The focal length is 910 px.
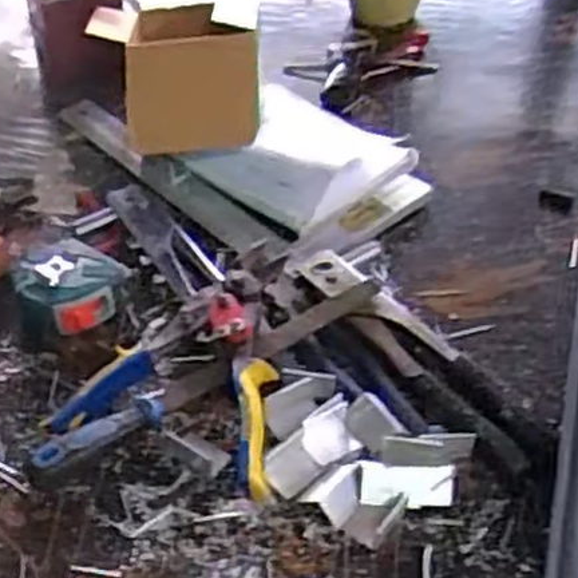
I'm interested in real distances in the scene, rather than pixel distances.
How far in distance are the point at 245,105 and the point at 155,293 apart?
0.245 m

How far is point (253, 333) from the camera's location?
2.299 ft

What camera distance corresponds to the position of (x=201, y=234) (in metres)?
0.810

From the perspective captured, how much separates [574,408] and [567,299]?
0.134 metres

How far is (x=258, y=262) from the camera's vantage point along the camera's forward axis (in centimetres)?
74.5

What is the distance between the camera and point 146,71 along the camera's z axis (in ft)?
2.899

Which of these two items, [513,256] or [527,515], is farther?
[513,256]

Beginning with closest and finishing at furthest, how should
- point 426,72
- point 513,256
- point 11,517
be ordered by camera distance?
point 11,517, point 513,256, point 426,72

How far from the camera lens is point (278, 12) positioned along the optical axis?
1.128m

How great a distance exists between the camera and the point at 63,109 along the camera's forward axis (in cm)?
94.7

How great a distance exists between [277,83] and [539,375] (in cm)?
43.7

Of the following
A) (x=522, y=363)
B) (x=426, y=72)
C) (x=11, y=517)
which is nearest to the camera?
(x=11, y=517)

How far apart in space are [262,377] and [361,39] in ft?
1.648

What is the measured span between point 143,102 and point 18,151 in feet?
0.448

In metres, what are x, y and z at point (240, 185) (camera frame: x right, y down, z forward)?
(-0.046, -0.093, 0.840)

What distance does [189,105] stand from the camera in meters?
0.913

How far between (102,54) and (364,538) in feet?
1.911

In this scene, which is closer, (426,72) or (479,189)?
(479,189)

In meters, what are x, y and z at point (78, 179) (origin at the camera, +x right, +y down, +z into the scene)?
(-0.202, -0.105, 0.866)

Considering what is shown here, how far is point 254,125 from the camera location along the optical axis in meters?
0.928

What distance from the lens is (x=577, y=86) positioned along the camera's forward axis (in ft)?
3.240

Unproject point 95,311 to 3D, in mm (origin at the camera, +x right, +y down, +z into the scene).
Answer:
(-156, 17, 722)

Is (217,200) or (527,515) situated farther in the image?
(217,200)
